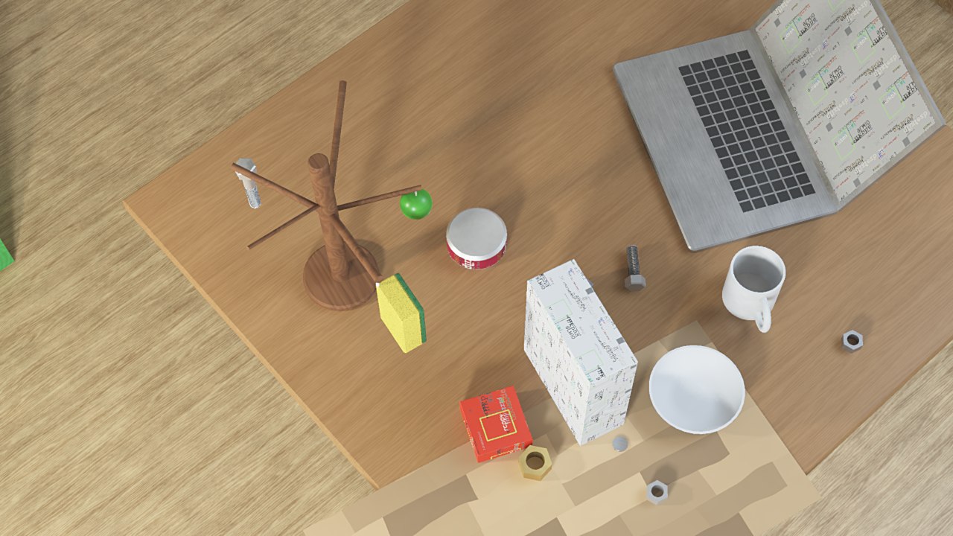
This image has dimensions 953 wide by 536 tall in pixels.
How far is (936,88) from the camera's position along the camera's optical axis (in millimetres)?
3022

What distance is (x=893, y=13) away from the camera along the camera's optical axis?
3114 millimetres

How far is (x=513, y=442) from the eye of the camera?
1.846m

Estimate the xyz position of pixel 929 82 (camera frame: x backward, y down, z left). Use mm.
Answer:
(-3030, -396, -966)

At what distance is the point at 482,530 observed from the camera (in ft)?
5.970

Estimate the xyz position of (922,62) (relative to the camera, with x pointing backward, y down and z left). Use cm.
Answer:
(-305.3, -44.1, -96.0)

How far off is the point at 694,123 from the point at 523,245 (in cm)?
32.1

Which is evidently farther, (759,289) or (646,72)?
(646,72)

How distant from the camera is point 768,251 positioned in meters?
1.918

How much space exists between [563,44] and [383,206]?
0.391 metres

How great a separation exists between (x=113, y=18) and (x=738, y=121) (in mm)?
1608

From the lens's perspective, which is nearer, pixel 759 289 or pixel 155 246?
pixel 759 289

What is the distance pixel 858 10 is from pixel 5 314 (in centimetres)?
172.7

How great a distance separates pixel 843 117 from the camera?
2016 millimetres

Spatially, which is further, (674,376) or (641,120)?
(641,120)

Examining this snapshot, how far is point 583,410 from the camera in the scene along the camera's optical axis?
5.816ft

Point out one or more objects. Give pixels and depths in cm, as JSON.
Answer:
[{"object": "coin", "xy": [620, 444], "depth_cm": 187.0}, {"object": "nut", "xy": [854, 336], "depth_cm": 193.4}]

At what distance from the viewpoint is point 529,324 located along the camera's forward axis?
1.843 meters
